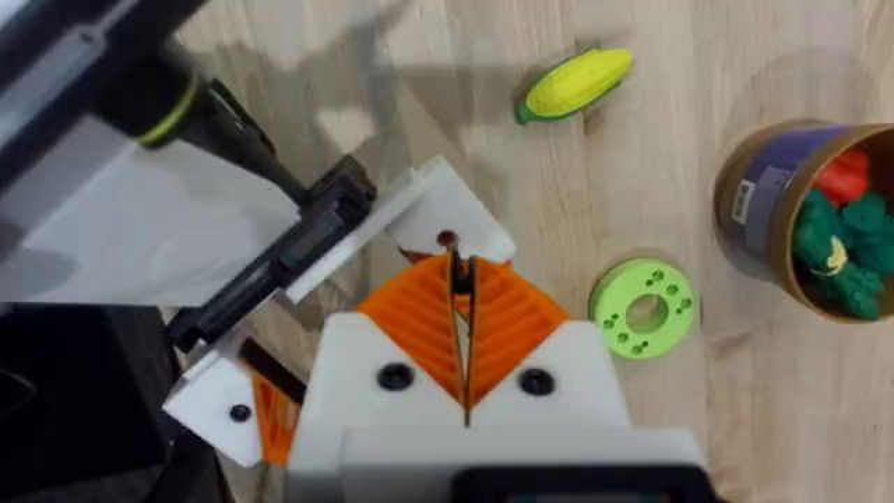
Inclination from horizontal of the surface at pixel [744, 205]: 83 degrees
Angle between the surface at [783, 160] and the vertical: 4 degrees
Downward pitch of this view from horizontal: 72 degrees
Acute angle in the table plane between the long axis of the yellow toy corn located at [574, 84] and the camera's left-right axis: 26 degrees
